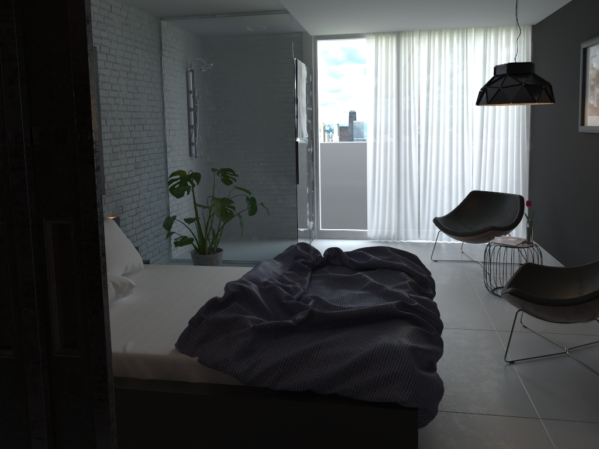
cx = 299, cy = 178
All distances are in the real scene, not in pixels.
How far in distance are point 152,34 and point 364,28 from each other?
7.41ft

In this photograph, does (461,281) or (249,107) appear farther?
(249,107)

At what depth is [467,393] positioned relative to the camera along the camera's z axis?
9.06ft

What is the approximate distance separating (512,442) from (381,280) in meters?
1.00

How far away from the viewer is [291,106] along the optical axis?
518 centimetres

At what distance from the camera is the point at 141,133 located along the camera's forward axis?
4932 millimetres

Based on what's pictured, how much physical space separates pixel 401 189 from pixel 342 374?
170 inches

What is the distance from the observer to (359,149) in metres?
6.36

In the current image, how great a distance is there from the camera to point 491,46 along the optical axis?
588 cm

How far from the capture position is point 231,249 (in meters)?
5.45

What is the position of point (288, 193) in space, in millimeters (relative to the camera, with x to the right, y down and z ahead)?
(-111, 151, 5282)

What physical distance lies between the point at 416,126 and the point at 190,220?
284 centimetres

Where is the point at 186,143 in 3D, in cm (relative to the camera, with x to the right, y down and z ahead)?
(-118, -37, 541)

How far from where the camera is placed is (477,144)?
6033 millimetres

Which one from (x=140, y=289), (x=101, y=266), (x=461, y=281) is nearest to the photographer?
(x=101, y=266)

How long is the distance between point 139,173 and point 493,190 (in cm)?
395

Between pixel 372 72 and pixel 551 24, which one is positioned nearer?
pixel 551 24

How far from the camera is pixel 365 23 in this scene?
5.43 m

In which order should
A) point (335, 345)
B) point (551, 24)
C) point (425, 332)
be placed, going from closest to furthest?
point (335, 345), point (425, 332), point (551, 24)

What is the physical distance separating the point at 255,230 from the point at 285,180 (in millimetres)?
617

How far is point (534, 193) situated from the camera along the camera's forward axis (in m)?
5.72

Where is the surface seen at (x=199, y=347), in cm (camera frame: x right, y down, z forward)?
(-44, 75, 230)

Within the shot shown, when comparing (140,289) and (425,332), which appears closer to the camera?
(425,332)
